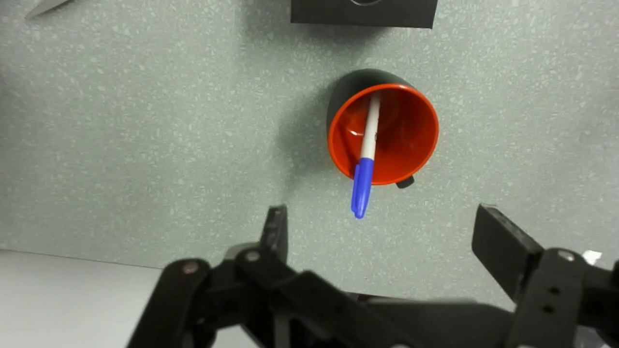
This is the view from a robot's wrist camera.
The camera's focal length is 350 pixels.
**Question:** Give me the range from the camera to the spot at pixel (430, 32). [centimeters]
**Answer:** 32.7

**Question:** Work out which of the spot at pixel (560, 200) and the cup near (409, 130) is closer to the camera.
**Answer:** cup near (409, 130)

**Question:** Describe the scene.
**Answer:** A mug with a marker leaning in it sits on a speckled surface, seen from above. Part of a black object is visible at the top edge, and a pointed grey item pokes in at the top left. Dark gripper fingers reach in from the bottom of the view.

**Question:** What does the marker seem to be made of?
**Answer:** Plastic

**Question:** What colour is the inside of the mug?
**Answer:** The inside of the mug is orange-red.

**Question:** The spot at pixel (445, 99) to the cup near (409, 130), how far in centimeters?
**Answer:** 6.6

